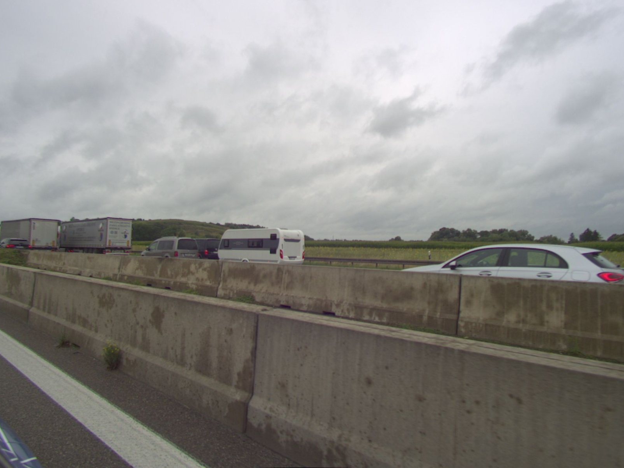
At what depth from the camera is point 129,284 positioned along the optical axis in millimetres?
12682

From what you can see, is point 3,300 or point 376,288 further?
point 3,300

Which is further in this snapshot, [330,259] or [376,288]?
[330,259]

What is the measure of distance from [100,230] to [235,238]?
20986 millimetres

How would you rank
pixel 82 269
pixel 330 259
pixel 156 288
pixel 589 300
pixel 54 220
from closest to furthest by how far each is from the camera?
pixel 589 300 → pixel 156 288 → pixel 82 269 → pixel 330 259 → pixel 54 220

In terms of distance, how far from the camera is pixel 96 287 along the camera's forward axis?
12.4 metres

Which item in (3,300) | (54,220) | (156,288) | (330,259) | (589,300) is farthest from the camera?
(54,220)

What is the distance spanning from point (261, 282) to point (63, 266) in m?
13.5

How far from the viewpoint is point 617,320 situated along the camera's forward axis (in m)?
4.66

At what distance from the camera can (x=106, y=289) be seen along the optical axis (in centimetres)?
1206

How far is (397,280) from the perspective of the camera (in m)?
6.60

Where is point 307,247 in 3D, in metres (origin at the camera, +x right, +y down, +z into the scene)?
(-0.27, 0.82, 24.13)

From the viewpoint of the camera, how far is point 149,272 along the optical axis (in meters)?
12.2

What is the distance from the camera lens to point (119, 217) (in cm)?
3820

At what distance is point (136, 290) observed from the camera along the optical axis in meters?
11.5

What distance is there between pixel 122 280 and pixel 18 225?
40.5m

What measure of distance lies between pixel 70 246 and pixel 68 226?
2430 millimetres

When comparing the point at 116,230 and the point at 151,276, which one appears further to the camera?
the point at 116,230

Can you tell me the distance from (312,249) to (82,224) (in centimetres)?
3102

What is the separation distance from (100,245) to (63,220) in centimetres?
635

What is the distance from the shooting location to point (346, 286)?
7.24 meters

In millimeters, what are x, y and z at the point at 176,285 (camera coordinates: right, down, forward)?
(-3866, 1414, 11005)

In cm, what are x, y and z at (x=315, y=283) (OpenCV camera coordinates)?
(7, 96, 771)
